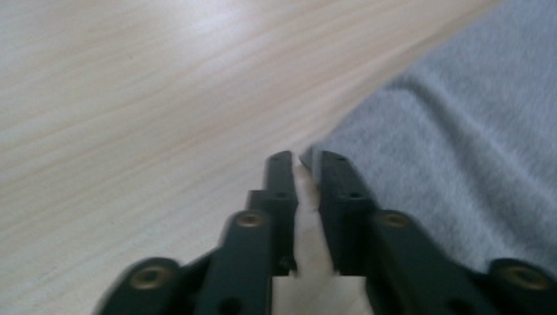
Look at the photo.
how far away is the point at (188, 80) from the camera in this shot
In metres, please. 0.158 m
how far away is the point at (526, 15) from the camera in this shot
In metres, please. 0.191 m
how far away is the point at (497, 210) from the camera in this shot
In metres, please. 0.111 m
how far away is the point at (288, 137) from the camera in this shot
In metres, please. 0.146 m
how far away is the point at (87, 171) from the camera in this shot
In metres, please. 0.131 m
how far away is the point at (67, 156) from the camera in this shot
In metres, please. 0.134 m
